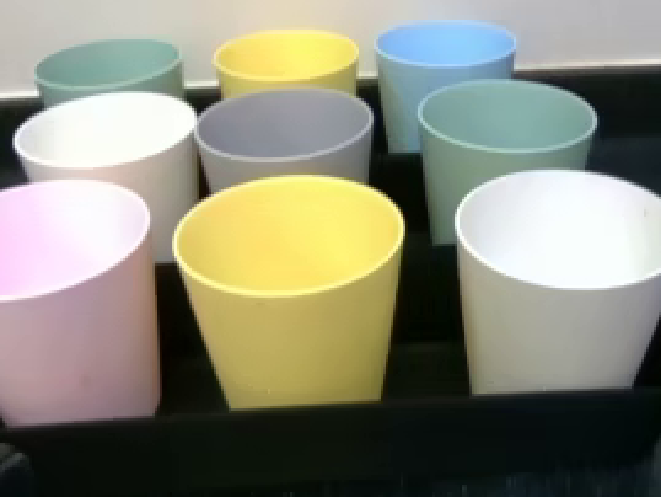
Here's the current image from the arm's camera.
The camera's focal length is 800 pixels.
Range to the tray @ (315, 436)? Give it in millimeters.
Approximately 267 millimeters.
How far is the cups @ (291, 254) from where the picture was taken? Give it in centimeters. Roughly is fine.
I'd estimate 31 centimeters.
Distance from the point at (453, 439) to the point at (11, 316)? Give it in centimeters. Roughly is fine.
Somewhere around 15 centimeters.
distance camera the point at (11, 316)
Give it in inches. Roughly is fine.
Roughly 10 inches.
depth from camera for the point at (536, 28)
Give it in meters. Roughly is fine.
Roughly 0.49 meters.
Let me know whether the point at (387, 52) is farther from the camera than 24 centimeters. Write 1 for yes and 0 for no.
1
